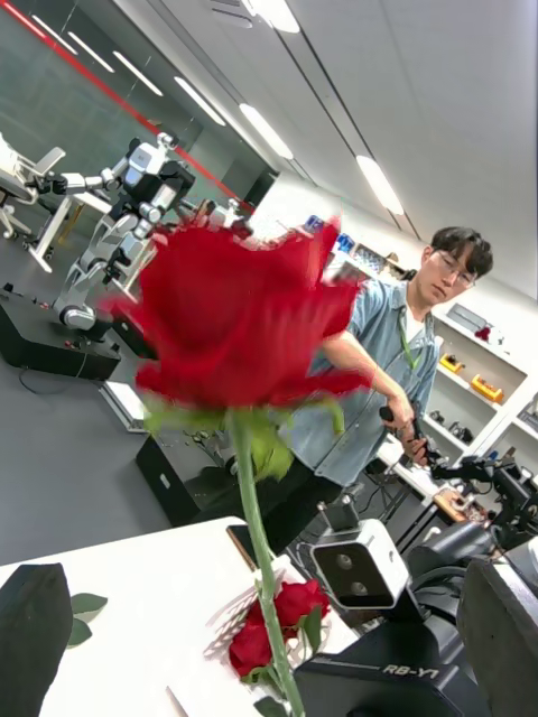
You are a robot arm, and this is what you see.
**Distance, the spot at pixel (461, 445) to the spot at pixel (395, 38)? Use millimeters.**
3974

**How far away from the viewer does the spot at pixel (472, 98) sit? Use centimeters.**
301.4

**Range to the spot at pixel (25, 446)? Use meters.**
1.960

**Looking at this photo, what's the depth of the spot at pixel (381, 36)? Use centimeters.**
299.1

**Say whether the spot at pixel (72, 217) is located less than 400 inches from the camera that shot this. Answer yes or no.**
Yes.

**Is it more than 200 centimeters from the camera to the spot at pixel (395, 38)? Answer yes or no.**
Yes.

